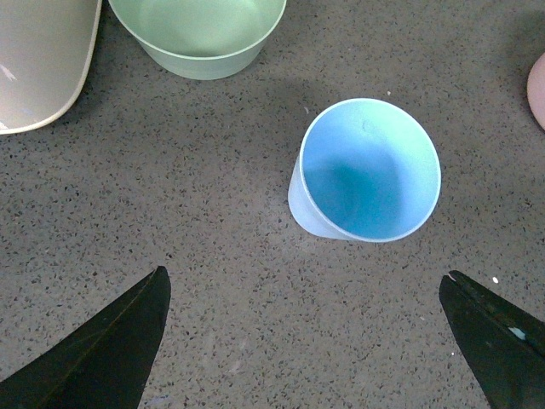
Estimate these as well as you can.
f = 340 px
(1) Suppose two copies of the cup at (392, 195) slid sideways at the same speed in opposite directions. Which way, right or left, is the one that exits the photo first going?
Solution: right
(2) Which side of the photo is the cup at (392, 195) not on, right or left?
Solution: left
